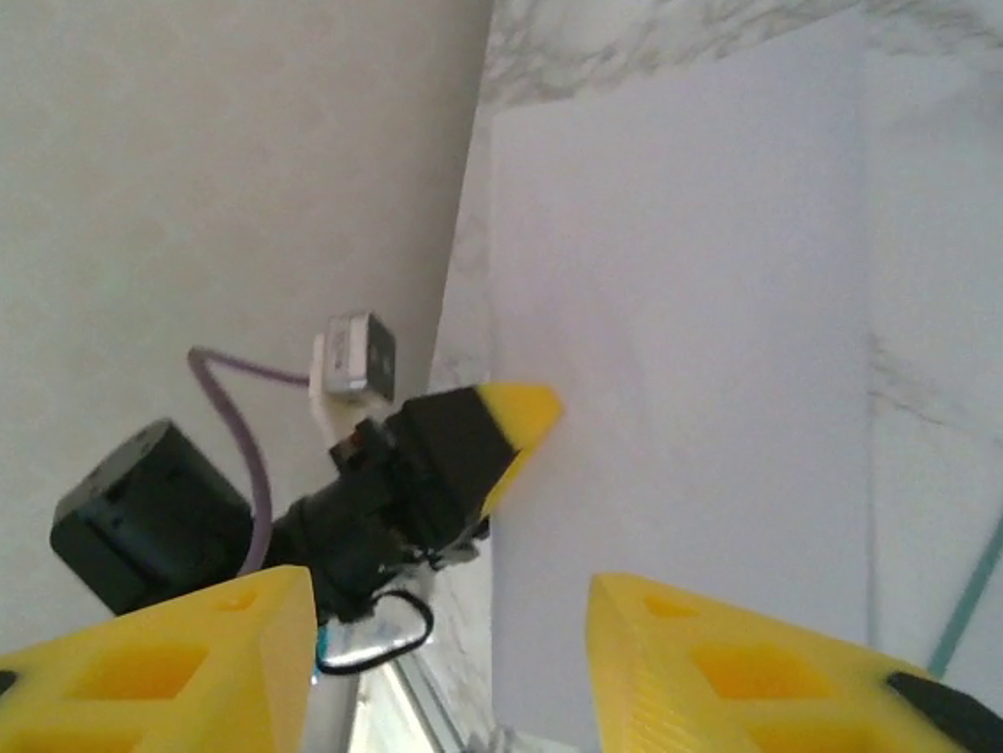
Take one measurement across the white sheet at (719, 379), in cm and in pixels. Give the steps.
Real size ≈ 14.5 cm
Edge pixels: (549, 381), (866, 379)
Size in the image = √((866 − 549)² + (381 − 379)²) = 317 px
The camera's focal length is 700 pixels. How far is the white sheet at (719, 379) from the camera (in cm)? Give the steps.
Depth = focal length × real size / size in the image = 700 × 14.5 / 317 = 32.0 cm
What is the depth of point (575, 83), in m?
0.416
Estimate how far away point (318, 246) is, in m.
0.555
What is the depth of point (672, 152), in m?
0.343
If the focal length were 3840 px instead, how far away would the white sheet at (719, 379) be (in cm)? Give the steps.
Depth = focal length × real size / size in the image = 3840 × 14.5 / 317 = 175.6 cm
